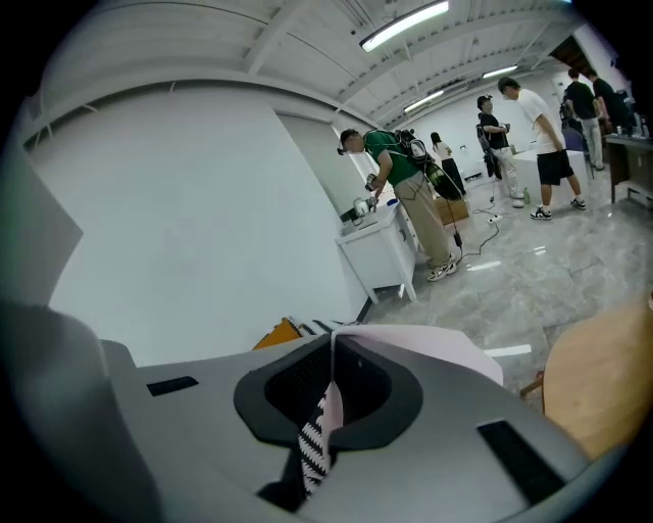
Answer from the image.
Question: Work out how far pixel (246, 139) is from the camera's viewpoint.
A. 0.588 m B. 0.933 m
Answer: B

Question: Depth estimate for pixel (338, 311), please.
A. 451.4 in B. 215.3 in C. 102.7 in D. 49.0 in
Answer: D

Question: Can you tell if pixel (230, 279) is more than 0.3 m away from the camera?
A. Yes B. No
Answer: A

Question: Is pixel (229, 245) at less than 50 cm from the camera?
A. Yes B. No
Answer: B

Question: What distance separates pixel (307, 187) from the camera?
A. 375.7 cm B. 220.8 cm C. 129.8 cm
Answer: C

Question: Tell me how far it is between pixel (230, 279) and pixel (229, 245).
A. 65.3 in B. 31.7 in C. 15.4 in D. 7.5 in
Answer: D

